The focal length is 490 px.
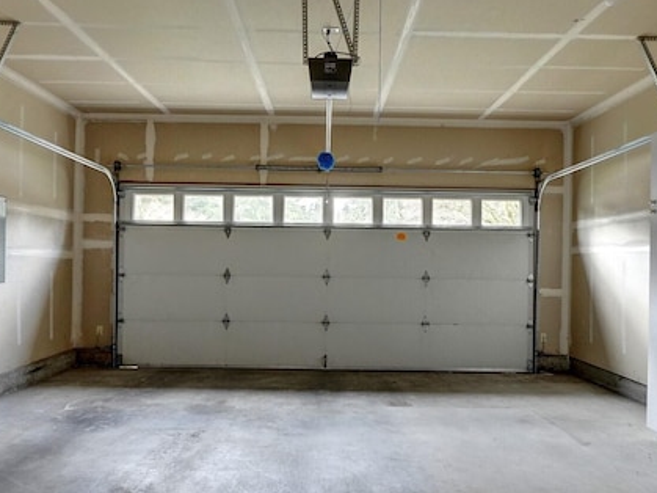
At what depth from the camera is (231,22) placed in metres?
3.50

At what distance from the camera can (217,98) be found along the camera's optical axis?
5.20m

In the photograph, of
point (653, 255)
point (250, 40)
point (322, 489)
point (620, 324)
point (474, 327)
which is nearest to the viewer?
point (322, 489)

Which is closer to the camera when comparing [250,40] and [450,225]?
[250,40]

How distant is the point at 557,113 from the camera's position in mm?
5355

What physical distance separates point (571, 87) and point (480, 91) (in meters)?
0.82

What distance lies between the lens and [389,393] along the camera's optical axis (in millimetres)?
4648

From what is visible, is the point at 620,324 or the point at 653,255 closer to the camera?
the point at 653,255

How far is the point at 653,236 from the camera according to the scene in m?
3.23

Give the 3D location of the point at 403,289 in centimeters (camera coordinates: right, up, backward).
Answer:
(90, -51, -571)

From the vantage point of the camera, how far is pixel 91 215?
19.4ft

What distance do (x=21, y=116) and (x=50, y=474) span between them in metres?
3.52

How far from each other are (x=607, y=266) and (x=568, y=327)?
107 centimetres

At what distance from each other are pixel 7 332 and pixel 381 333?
12.3ft

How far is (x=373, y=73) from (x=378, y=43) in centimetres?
61

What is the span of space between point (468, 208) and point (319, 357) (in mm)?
2498

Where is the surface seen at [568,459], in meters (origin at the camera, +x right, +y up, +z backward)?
(1.52, -1.35, -2.98)

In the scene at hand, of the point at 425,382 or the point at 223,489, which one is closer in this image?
the point at 223,489

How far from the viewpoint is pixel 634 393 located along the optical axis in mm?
4320

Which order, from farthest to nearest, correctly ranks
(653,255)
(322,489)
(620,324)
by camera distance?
(620,324) > (653,255) > (322,489)

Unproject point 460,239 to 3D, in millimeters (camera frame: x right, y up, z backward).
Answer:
(1564, 78, -5720)

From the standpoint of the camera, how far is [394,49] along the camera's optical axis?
3.85 metres

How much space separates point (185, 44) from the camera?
12.8ft
